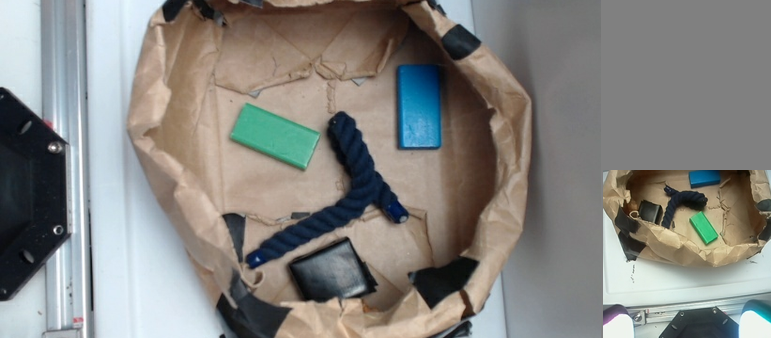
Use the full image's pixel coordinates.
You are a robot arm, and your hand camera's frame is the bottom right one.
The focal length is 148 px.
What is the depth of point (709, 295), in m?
0.287
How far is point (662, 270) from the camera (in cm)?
29.5
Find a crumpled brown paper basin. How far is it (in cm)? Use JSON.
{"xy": [680, 248], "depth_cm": 17.9}
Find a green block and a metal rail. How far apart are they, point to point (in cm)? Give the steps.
Green block: pixel (703, 227), depth ~ 28.5 cm
Metal rail: pixel (662, 315), depth ~ 28.8 cm
Difference in the image plane ~ 18.9 cm
Depth difference = 28.8 - 28.5 = 0.3 cm
Distance = sqrt(difference in the image plane**2 + depth difference**2) = sqrt(18.9**2 + 0.3**2) = 18.9 cm
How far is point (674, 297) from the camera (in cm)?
28.9
